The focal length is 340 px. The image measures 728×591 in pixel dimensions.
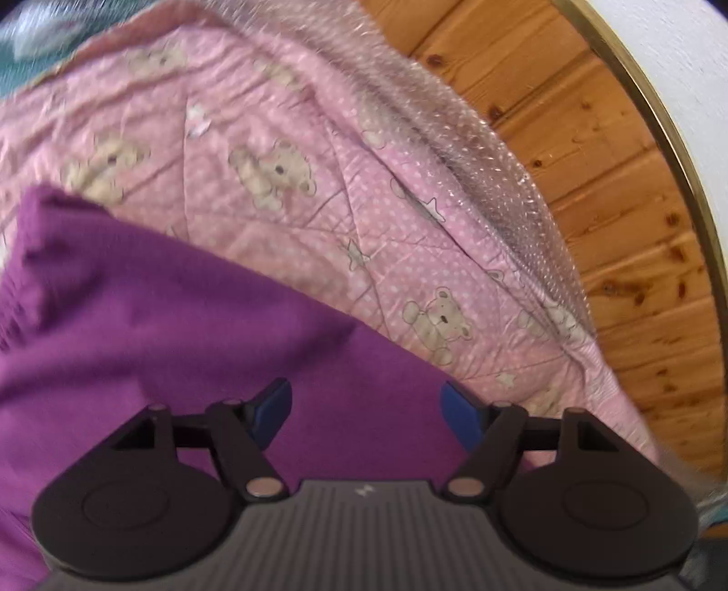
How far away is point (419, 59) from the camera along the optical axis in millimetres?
228

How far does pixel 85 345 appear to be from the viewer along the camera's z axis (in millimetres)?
130

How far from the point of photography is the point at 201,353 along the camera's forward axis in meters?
0.16

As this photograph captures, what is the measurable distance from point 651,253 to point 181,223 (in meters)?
0.40

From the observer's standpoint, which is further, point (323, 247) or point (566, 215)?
point (566, 215)

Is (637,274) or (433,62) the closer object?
(433,62)

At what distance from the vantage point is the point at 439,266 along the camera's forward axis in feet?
0.92

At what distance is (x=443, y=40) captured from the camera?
20.5 centimetres

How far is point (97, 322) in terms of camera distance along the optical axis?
0.447ft

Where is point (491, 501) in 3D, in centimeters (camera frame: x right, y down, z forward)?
(2.5, 3.8, 5.6)

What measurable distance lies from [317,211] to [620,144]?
25.7 cm

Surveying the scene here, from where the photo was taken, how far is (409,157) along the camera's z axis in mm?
260

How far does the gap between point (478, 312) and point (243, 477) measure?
270 millimetres

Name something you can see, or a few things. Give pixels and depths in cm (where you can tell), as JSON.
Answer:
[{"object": "gathered waistband", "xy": [22, 291]}, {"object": "pine-panelled wall", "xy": [591, 190], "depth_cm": 24.0}, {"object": "pink teddy-bear quilt", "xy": [291, 136], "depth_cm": 24.4}]

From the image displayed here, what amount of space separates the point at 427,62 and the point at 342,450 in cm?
30.3

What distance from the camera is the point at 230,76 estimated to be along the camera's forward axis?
0.23 m

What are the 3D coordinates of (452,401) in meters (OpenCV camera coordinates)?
(0.033, 0.035, 0.124)

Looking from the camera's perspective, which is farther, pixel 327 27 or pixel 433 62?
pixel 433 62
